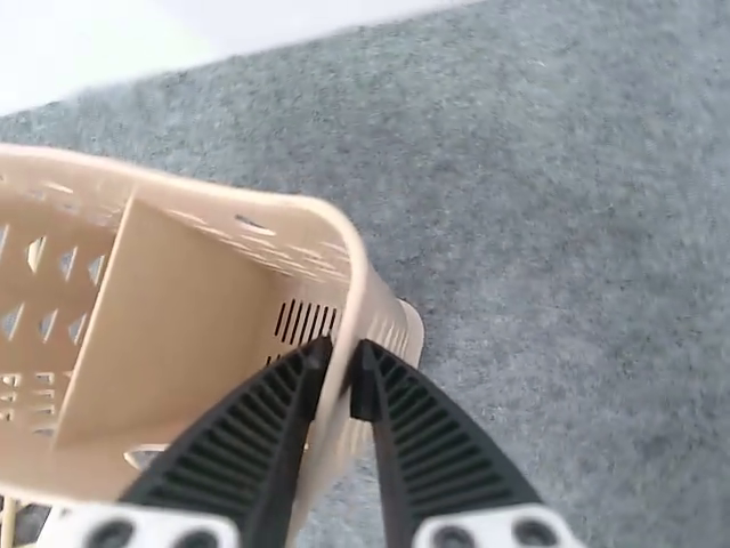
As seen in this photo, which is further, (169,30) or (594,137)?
(169,30)

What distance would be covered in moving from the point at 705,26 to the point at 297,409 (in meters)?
0.26

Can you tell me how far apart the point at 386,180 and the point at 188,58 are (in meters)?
0.14

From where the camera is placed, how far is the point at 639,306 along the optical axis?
0.23 m

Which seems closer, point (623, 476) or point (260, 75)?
point (623, 476)

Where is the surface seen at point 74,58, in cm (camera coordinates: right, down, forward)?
(-17.2, -12.6, 31.3)

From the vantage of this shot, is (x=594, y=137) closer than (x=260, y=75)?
Yes

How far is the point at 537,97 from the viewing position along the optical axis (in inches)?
10.04

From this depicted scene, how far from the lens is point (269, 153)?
0.28 meters

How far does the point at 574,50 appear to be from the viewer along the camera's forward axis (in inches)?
10.01

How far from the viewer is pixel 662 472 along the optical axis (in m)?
0.22

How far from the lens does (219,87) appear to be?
0.977 feet

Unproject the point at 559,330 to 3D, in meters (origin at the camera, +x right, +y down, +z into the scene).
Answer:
(0.091, 0.028, 0.238)

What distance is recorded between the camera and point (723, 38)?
0.24 meters

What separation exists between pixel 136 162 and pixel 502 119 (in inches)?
8.08

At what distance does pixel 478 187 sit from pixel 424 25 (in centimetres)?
9.3

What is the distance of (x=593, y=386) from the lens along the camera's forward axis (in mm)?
232
